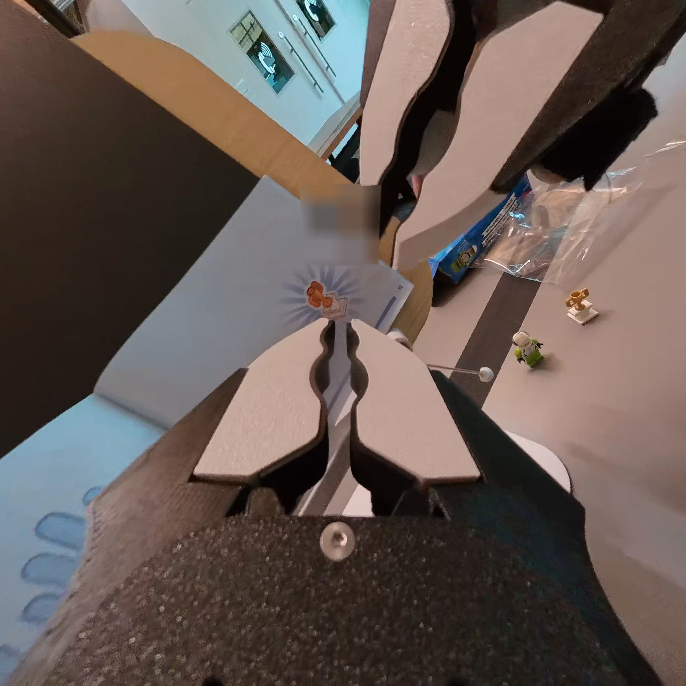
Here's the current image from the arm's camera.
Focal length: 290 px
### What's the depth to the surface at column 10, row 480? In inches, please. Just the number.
4.1

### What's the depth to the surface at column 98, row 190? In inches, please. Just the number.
5.4

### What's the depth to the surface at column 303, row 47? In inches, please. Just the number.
160.7

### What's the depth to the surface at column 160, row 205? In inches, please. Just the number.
5.6

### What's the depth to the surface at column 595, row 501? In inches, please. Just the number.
7.8

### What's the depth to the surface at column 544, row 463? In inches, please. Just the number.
8.9

